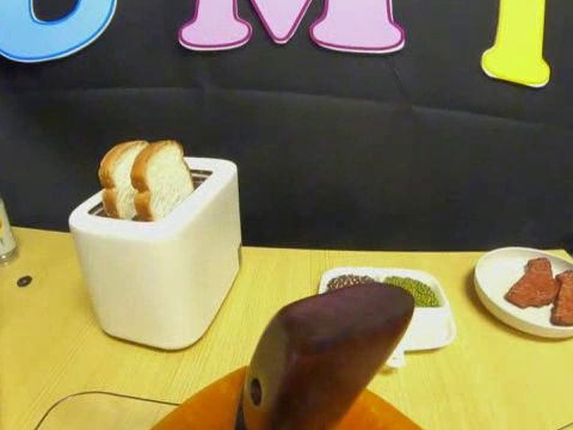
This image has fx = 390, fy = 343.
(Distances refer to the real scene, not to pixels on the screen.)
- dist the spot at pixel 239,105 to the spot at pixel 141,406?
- 484 mm or so.
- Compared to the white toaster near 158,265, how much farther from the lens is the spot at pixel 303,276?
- Depth difference is 183 mm.
